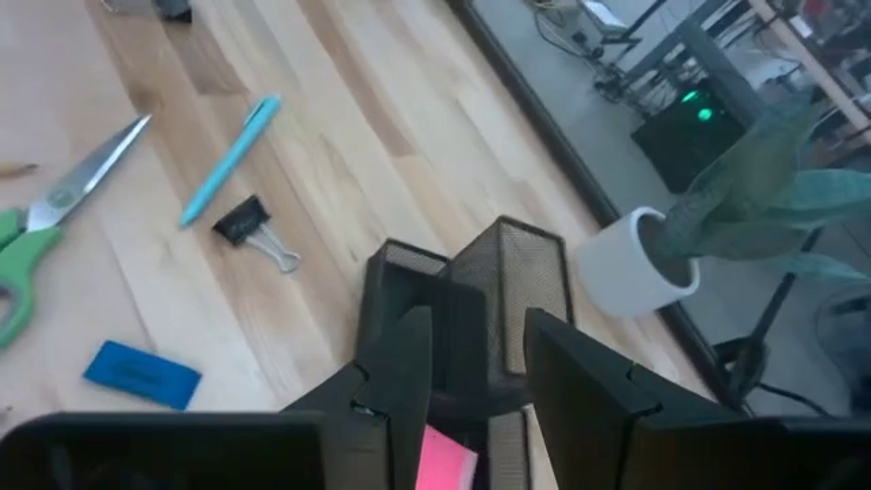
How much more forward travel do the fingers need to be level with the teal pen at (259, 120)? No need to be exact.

The teal pen at (259, 120) is 0.25 m ahead.

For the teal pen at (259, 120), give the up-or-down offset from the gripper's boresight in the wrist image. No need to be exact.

Jog 0.03 m up.

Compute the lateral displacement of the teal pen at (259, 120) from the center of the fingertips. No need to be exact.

For the teal pen at (259, 120): 0.15 m left.

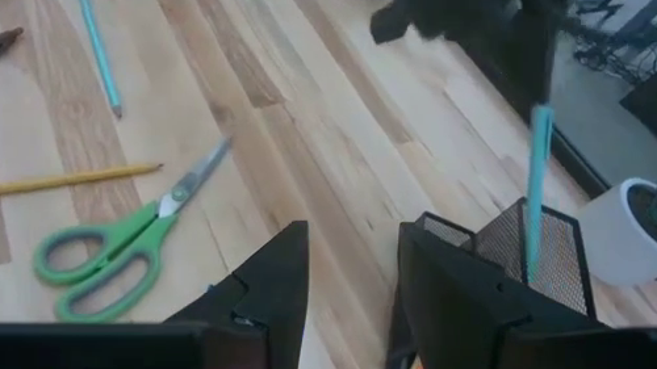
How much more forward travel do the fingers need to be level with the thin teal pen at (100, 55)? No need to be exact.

The thin teal pen at (100, 55) is 0.32 m ahead.

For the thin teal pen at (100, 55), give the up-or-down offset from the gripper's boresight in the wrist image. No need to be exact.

Jog 0.01 m up.

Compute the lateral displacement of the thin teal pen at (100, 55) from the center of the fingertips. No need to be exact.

For the thin teal pen at (100, 55): 0.22 m left.

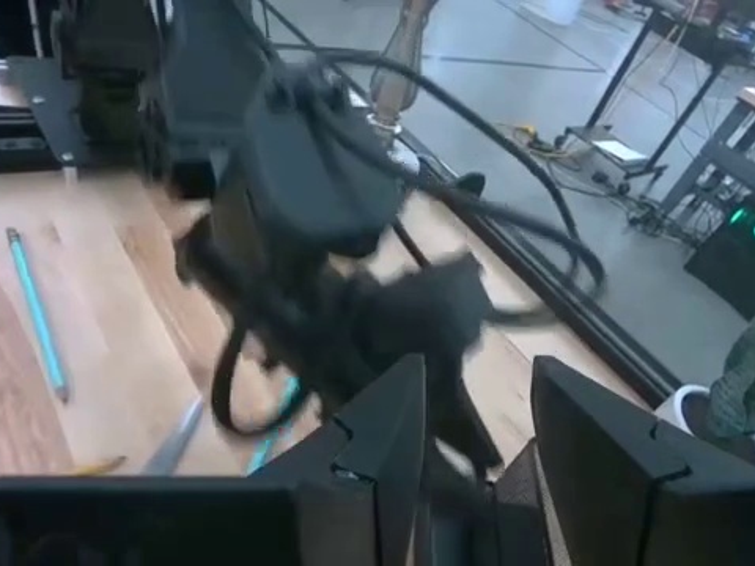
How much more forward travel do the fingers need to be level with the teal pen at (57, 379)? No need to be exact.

The teal pen at (57, 379) is 0.21 m ahead.

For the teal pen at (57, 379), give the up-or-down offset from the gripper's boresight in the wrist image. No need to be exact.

Jog 0.13 m down.

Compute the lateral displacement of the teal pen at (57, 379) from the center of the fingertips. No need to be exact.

For the teal pen at (57, 379): 0.27 m left.

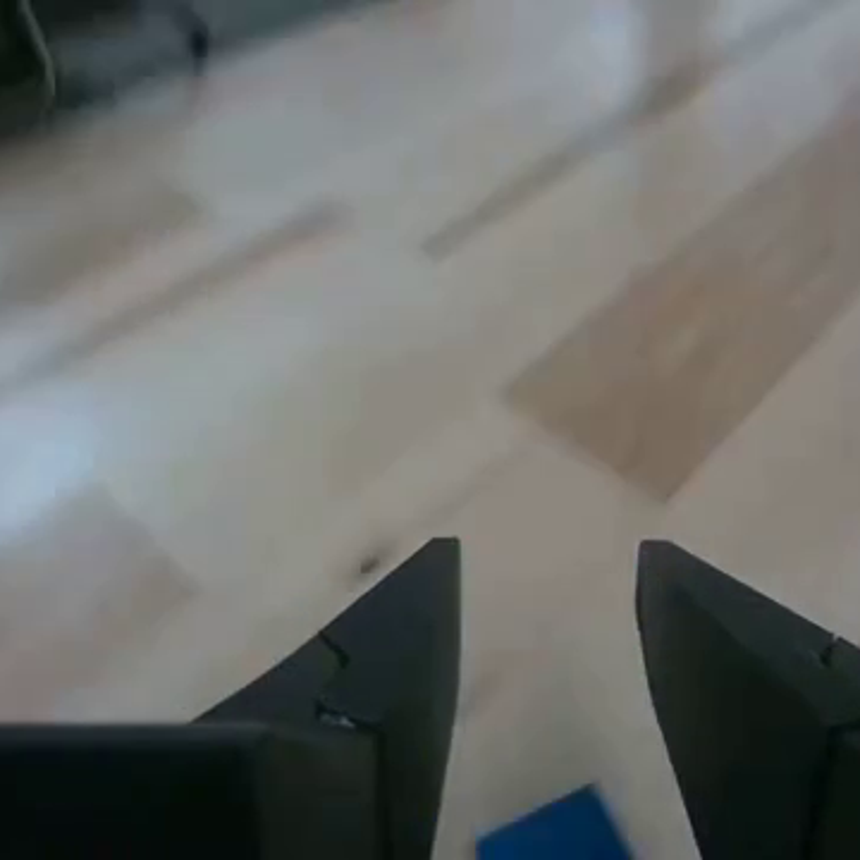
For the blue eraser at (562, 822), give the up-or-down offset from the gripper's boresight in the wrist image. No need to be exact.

Jog 0.04 m down.

